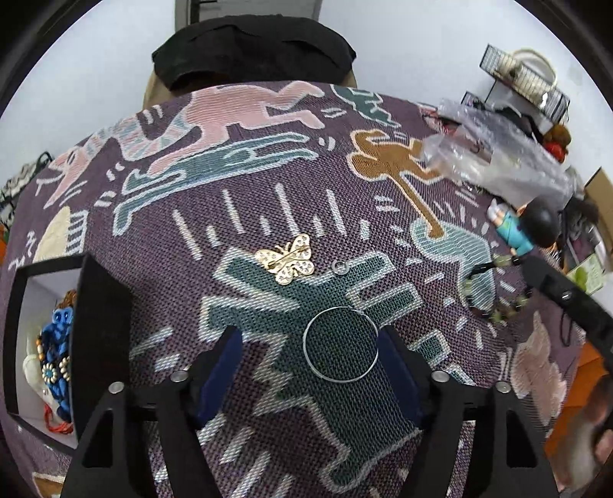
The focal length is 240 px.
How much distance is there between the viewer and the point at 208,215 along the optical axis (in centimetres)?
18.0

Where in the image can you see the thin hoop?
(340, 344)

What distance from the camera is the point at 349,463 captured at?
10.4cm

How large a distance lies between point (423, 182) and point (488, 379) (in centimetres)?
22.3

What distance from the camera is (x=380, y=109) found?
0.334 meters

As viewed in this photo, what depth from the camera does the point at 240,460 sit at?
0.099m

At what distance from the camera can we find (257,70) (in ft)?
1.235

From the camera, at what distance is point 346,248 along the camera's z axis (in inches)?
7.15

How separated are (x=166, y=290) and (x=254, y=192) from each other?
111 mm

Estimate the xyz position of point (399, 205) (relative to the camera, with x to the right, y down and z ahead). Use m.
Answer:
(0.090, -0.060, 0.217)

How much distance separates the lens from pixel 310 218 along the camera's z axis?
0.628ft

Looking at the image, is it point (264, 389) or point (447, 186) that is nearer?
point (264, 389)

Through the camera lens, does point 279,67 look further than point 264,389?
Yes

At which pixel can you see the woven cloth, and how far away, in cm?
[268,192], 20.0 cm

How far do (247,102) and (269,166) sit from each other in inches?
5.84

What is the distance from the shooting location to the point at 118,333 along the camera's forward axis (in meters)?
0.110

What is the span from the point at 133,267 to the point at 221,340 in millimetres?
113

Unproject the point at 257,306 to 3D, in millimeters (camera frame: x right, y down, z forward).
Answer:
(-33, 26, 149)

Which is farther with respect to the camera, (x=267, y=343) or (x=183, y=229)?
(x=183, y=229)
